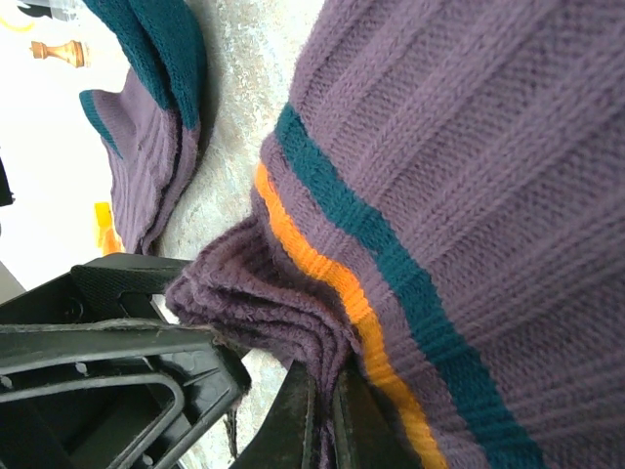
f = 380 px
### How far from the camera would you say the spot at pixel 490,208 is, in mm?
It's roughly 52 mm from the lens.

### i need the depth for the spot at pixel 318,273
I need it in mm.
The spot at pixel 318,273 sits about 84 mm away.

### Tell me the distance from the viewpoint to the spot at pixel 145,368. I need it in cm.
Looks like 7.8 cm.

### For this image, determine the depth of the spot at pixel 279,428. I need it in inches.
Looks like 2.4 in.

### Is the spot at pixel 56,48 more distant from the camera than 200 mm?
yes

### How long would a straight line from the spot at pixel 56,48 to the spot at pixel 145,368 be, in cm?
47.0 cm or so.

